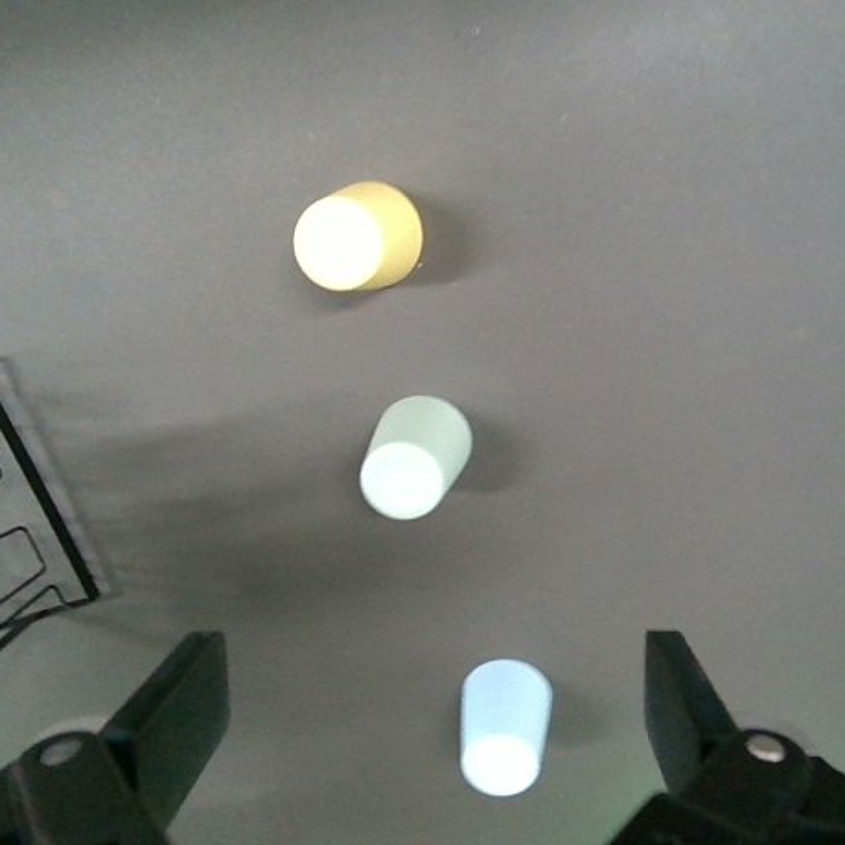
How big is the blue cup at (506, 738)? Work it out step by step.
Real span ~ 10.6 cm
Opposite edges: (506, 659), (506, 796)
Span in pixels = 796 - 659 = 137 px
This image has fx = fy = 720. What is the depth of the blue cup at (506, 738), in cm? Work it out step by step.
Depth = focal length * real span / span in pixels = 720 * 10.6 / 137 = 55.7 cm
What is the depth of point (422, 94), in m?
0.488
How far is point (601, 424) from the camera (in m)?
0.545
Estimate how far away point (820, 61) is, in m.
0.460
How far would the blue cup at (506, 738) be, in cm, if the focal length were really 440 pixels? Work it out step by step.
Depth = focal length * real span / span in pixels = 440 * 10.6 / 137 = 34.0 cm
